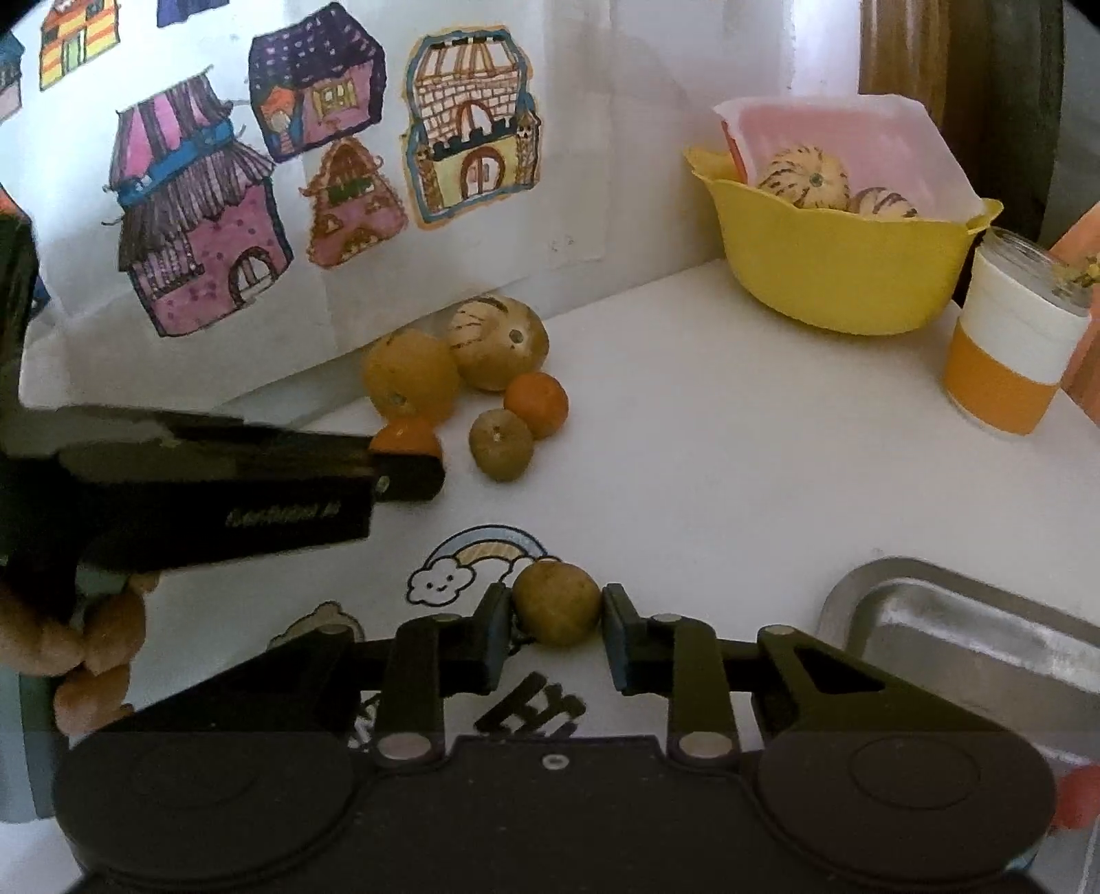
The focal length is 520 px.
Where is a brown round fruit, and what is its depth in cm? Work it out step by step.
Pixel: (557, 602)
Edge pixels: (540, 644), (570, 564)
Apparent size = √((570 − 540)² + (644 − 564)²) = 85 px
True size ≈ 2.4 cm
Distance = focal length × true size ÷ apparent size = 520 × 2.4 ÷ 85 = 14.7 cm
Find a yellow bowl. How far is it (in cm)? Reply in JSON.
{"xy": [836, 265], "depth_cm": 23.6}
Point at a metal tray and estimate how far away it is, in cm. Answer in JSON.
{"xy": [963, 640], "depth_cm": 14.1}
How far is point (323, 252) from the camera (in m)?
0.203
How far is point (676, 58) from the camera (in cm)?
25.6
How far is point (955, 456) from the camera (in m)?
0.212
